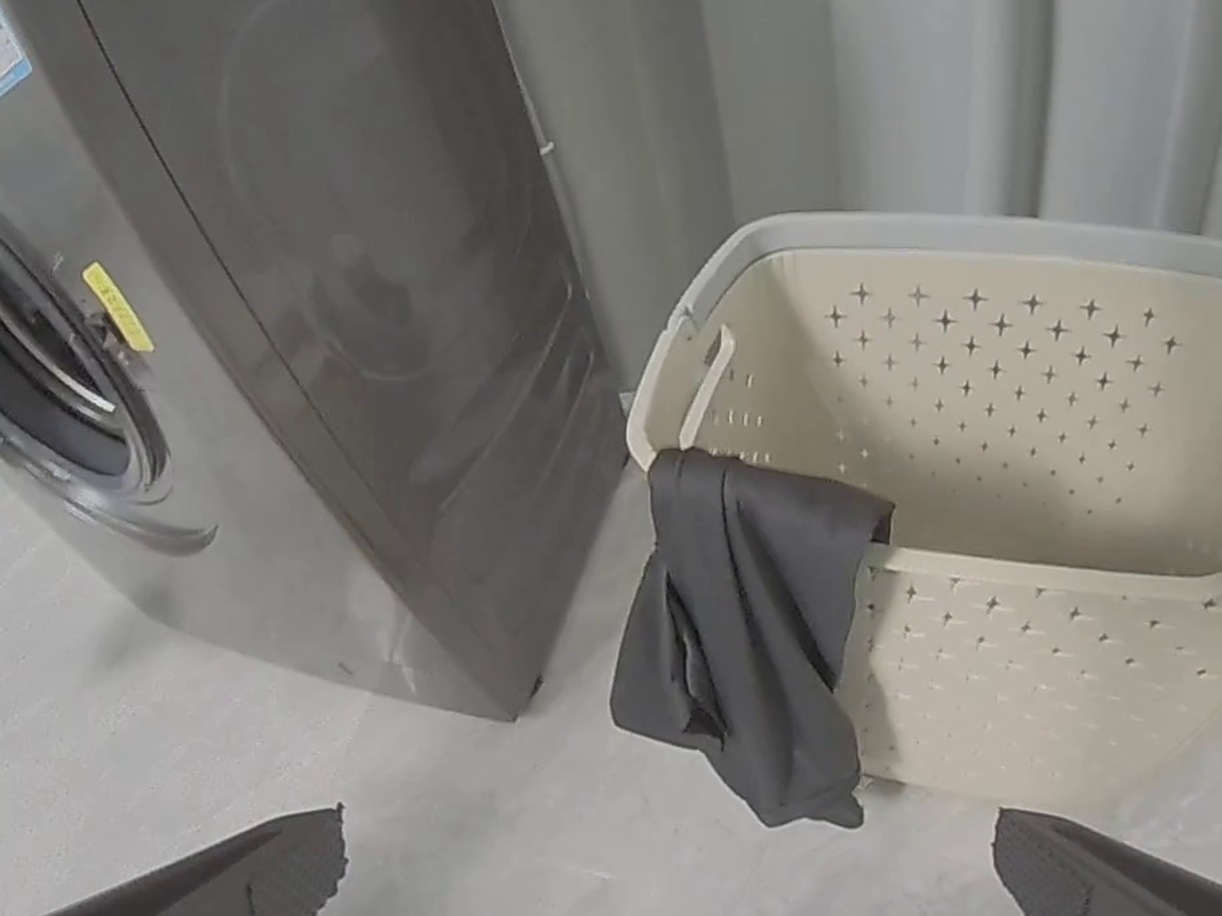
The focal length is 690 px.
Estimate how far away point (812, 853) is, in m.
0.50
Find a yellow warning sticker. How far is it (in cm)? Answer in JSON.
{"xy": [95, 274], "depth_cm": 28.9}
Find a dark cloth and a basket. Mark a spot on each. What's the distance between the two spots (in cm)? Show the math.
Dark cloth: at (736, 637), depth ≈ 33.1 cm
Basket: at (1127, 445), depth ≈ 47.6 cm
Gap in the image plane ≈ 34.4 cm
Depth gap = 47.6 - 33.1 = 14.5 cm
Straight-line distance = √(gap in the image plane² + depth gap²) = √(34.4² + 14.5²) = 37.3 cm
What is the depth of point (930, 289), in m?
0.46
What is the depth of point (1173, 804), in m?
0.44
